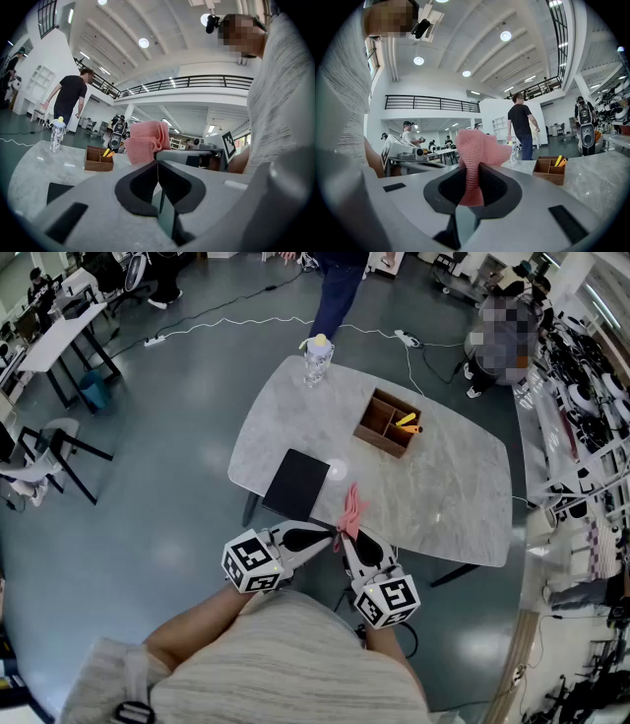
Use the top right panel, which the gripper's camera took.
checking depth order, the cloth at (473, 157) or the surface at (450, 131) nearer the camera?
the cloth at (473, 157)
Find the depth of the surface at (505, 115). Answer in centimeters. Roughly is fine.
415 centimeters
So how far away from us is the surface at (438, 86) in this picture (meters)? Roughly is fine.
4.06 meters
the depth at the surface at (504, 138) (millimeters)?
4220 millimeters
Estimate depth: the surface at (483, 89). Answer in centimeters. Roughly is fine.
609 centimeters
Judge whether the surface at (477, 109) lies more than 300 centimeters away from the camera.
yes
